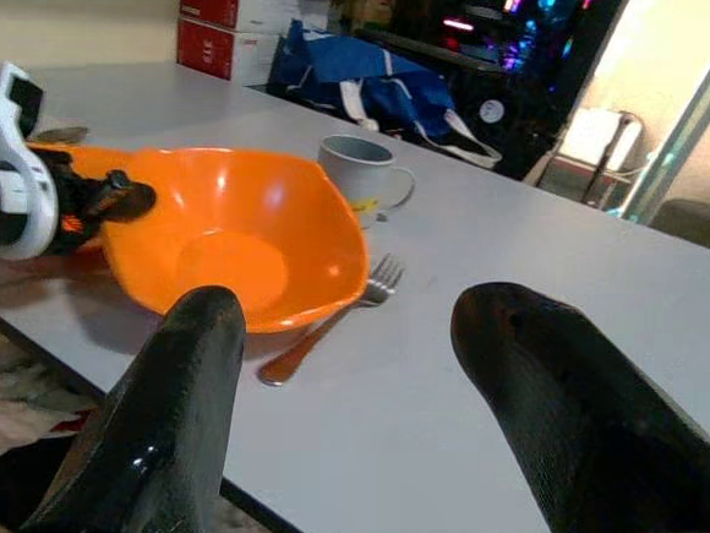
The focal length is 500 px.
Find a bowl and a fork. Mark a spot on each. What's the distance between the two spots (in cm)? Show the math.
Bowl: at (254, 222), depth: about 43.1 cm
Fork: at (276, 373), depth: about 31.4 cm
Difference across the image: about 11.0 cm
Depth difference = 43.1 - 31.4 = 11.7 cm
Straight-line distance = sqrt(difference across the image^2 + depth difference^2) = sqrt(11.0^2 + 11.7^2) = 16.1 cm
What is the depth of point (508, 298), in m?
0.088
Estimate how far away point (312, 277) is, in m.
0.391
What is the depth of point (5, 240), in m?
0.271
